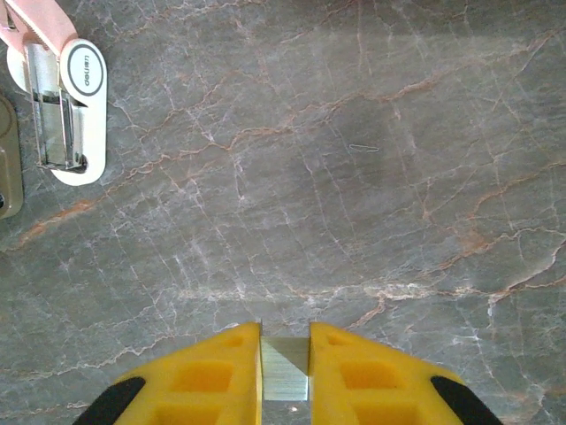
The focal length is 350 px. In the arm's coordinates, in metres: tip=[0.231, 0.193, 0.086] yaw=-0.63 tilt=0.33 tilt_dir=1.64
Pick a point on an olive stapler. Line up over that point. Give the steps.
Olive stapler: at (7, 160)
Where the gripper would land: (287, 339)
Gap right in the image: about -0.157 m
Gap up in the image: about 0.042 m
Image right, in the arm's axes = (cos(yaw), sin(yaw)) = (cos(-0.63), sin(-0.63)) = (0.808, -0.589)
Image up, in the arm's axes = (-sin(yaw), cos(yaw)) = (0.589, 0.808)
Move = gap right * image right + gap up * image up = -0.157 * (0.808, -0.589) + 0.042 * (0.589, 0.808) = (-0.102, 0.126) m
New position = tip + move = (0.231, 0.193) + (-0.102, 0.126) = (0.129, 0.319) m
Distance to move = sqrt((-0.102)^2 + 0.126^2) = 0.162 m
Lined up before the move (within 0.02 m)? 0.162 >= 0.02, so no
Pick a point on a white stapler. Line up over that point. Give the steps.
White stapler: at (84, 106)
Where the gripper would land: (287, 339)
Gap right in the image: about -0.106 m
Gap up in the image: about 0.067 m
Image right, in the arm's axes = (cos(yaw), sin(yaw)) = (cos(-0.63), sin(-0.63)) = (0.808, -0.589)
Image up, in the arm's axes = (-sin(yaw), cos(yaw)) = (0.589, 0.808)
Move = gap right * image right + gap up * image up = -0.106 * (0.808, -0.589) + 0.067 * (0.589, 0.808) = (-0.046, 0.117) m
New position = tip + move = (0.231, 0.193) + (-0.046, 0.117) = (0.185, 0.310) m
Distance to move = sqrt((-0.046)^2 + 0.117^2) = 0.126 m
Lined up before the move (within 0.02 m)? 0.126 >= 0.02, so no
